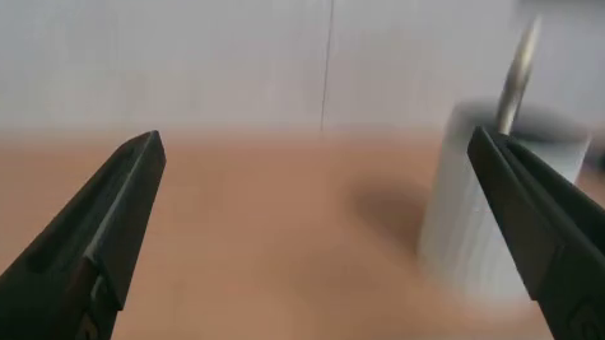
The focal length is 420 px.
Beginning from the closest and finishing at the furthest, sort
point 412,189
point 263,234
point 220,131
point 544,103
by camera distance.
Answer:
1. point 263,234
2. point 412,189
3. point 220,131
4. point 544,103

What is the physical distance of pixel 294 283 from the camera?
18.96 inches

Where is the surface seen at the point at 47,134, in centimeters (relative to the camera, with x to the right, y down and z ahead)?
(-50.4, -7.1, 79.9)

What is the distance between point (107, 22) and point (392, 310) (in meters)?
0.714

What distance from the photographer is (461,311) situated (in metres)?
0.466

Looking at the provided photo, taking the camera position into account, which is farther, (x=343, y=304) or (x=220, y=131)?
(x=220, y=131)

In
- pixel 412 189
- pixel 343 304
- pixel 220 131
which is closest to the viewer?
pixel 343 304

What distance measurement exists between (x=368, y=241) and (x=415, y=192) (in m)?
0.176

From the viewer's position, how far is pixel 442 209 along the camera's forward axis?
1.602 ft

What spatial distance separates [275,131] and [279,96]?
8.2 cm

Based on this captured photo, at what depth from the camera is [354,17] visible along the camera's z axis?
2.822ft

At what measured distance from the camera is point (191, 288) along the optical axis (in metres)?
0.460

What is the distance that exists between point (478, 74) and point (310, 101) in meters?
0.405

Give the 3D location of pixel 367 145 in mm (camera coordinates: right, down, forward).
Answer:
(134, -51, 870)

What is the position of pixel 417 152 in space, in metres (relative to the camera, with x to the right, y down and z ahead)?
(0.232, -0.037, 0.852)

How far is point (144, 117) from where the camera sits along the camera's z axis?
2.872 ft

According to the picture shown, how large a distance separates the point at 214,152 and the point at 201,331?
0.422 m

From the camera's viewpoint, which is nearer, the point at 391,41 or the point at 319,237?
the point at 319,237

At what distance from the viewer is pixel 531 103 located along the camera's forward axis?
1.053 meters

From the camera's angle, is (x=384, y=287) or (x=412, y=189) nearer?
(x=384, y=287)

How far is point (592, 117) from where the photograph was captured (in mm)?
1117

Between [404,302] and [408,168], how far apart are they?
354 mm

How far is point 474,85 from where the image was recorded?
3.258ft
